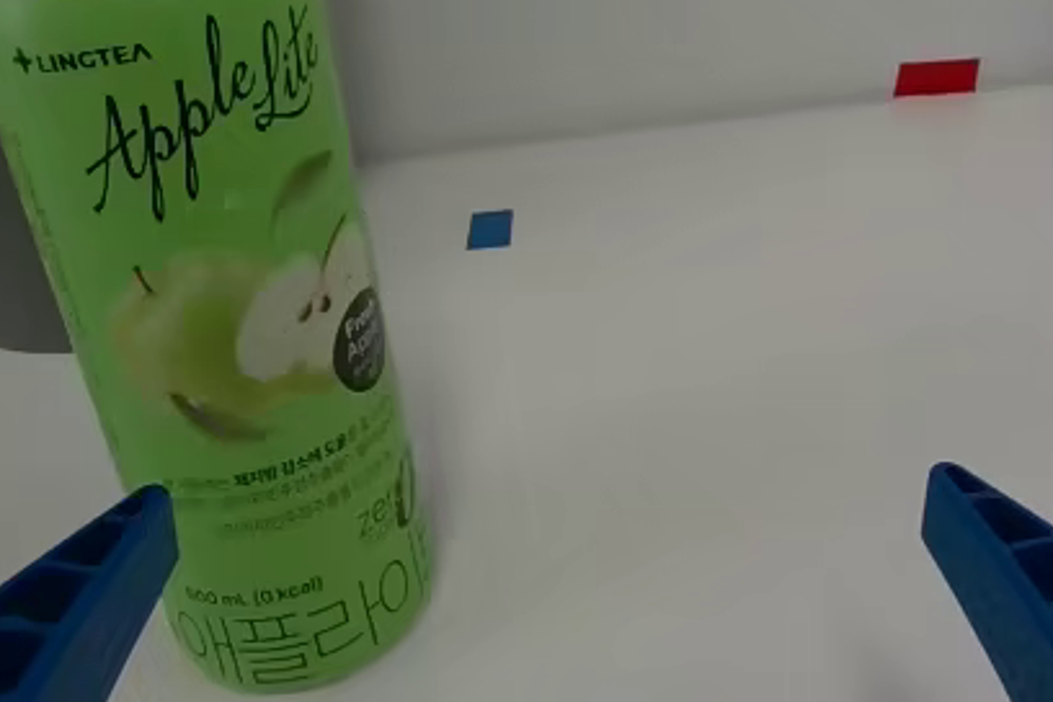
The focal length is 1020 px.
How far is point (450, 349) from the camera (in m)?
0.35
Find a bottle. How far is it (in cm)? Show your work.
Location: (161, 81)
Edge pixels: (30, 215), (344, 121)
Size in the image = √((344 - 30)² + (215 - 121)²) = 328 px
True size ≈ 5.9 cm
Depth = focal length · true size / size in the image = 1020 · 5.9 / 328 = 18.3 cm
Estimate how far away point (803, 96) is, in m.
0.54
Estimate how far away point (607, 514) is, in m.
0.27
